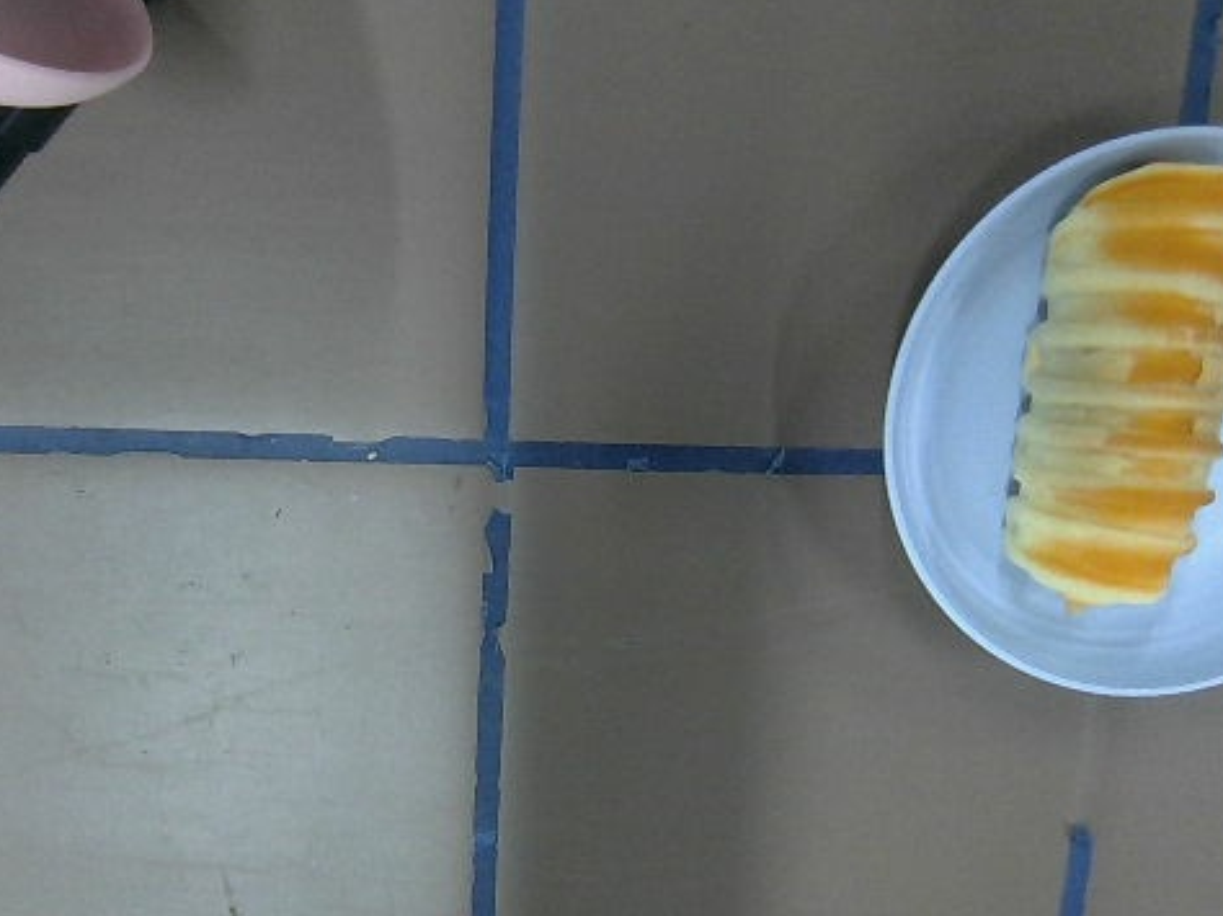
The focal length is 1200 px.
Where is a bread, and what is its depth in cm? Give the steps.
Position in the image: (1123, 396)
Edge pixels: (1082, 609), (1175, 162)
Apparent span = sqrt((1175 - 1082)**2 + (609 - 162)**2) = 457 px
Physical span ~ 15.1 cm
Distance = focal length * physical span / apparent span = 1200 * 15.1 / 457 = 39.6 cm
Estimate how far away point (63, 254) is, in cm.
43.8
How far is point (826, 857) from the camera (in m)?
0.48
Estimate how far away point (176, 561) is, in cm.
46.1
